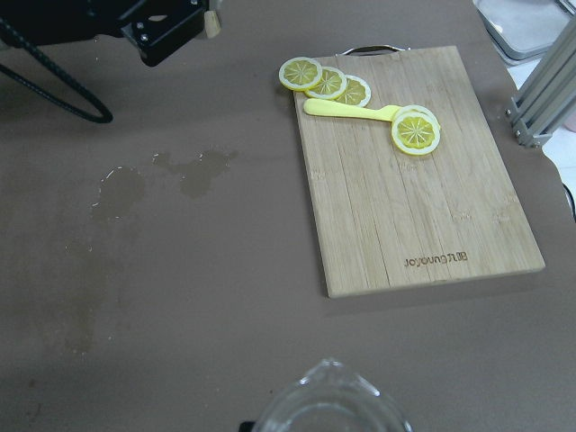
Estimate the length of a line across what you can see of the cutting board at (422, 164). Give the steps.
Physical size ≈ 23.8 cm
Opposite edges: (308, 184), (498, 152)
Apparent size = √((498 − 308)² + (184 − 152)²) = 193 px
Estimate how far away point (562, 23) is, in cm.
73.2
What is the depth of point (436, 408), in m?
0.404
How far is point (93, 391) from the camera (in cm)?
40.3
